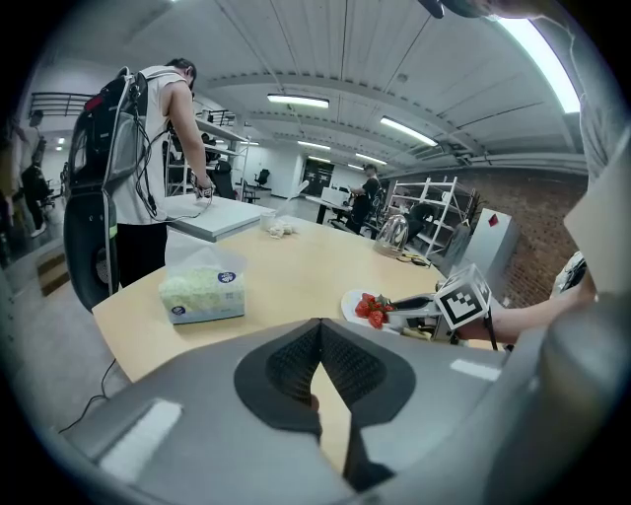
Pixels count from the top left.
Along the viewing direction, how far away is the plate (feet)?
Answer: 1.0
